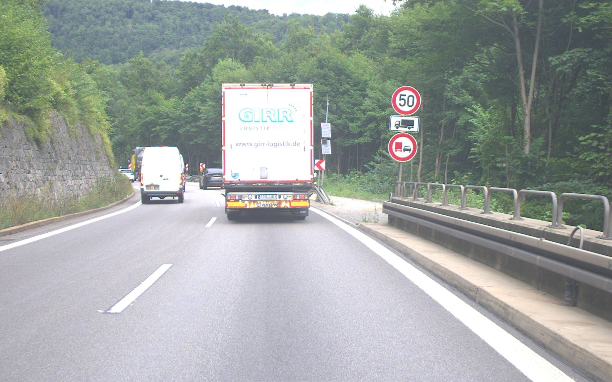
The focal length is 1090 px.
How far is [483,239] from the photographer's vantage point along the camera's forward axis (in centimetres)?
1571

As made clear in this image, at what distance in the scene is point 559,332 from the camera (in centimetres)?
920

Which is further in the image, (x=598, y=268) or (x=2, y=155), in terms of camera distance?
(x=2, y=155)

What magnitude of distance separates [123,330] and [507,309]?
3.93m

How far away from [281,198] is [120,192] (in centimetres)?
2003

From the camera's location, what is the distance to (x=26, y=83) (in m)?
36.9

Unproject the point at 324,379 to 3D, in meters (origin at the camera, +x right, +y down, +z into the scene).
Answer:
(0.15, 1.40, 8.00)

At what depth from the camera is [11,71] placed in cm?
3448

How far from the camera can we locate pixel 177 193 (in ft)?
162

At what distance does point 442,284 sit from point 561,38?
1899cm

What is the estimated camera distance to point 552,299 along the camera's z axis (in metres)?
11.7

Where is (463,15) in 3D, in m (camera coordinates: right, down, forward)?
(4.87, -5.20, 33.31)

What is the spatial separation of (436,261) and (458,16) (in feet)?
60.1

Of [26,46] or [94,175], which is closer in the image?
[26,46]

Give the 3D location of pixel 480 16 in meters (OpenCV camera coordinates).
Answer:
(5.40, -5.21, 33.49)

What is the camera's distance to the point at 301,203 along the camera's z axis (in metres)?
30.1

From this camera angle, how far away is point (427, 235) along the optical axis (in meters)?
22.5

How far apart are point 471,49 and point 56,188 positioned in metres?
14.3

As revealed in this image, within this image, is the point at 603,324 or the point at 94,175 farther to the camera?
the point at 94,175

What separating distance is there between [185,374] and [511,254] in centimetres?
678

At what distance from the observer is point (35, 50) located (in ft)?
122

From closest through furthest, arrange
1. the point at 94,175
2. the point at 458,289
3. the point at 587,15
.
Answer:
the point at 458,289
the point at 587,15
the point at 94,175

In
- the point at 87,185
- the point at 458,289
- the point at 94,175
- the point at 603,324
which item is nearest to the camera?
the point at 603,324
